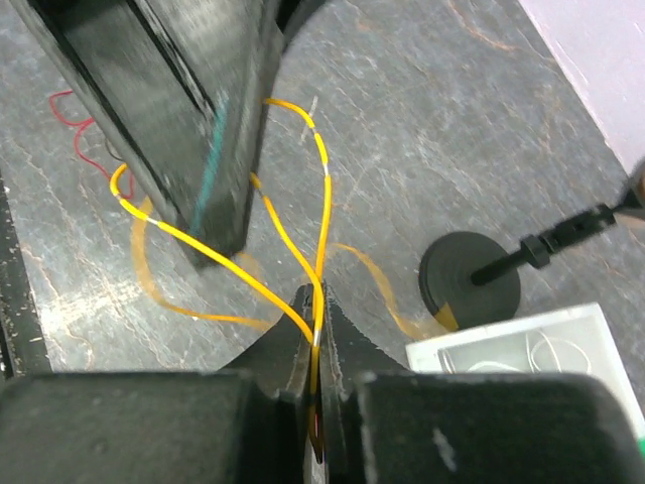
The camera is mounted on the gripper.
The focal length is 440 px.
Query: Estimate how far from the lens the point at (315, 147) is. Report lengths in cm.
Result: 49
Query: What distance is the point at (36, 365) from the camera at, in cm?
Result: 37
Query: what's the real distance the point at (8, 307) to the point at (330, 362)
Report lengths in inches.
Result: 16
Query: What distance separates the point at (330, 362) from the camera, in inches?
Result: 3
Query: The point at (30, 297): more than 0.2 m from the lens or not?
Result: Yes
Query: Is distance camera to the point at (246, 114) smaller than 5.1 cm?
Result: No
